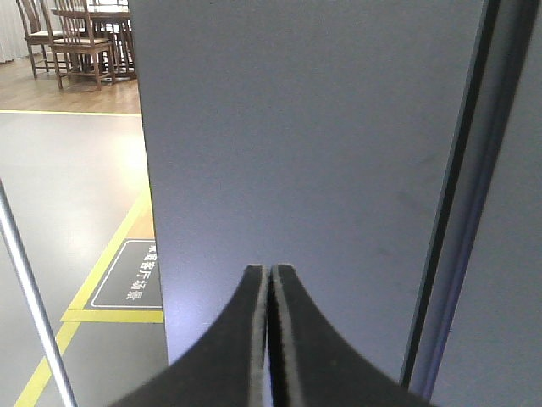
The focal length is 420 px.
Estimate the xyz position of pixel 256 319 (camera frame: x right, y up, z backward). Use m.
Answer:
(-0.003, -0.027, -0.087)

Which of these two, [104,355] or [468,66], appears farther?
[104,355]

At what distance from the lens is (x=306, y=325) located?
0.084 meters

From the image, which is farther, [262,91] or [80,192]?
[80,192]

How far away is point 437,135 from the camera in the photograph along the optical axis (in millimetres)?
530

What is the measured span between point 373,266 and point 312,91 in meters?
0.276

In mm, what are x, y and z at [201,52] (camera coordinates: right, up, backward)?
(-79, 156, -481)

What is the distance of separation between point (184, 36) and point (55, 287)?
4.629ft

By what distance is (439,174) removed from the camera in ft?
1.816

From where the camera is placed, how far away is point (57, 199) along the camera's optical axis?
220.3 cm

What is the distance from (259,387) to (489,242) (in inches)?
24.00

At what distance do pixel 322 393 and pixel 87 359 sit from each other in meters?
1.420

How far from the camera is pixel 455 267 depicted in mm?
615

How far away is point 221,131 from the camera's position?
52.0 centimetres

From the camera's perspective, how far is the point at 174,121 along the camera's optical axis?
0.514 meters

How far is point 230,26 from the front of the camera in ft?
1.542

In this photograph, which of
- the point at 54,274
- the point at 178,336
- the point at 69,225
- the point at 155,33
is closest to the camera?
the point at 155,33

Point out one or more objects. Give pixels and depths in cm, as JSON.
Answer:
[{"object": "dark floor sign", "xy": [127, 275], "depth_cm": 161.4}]
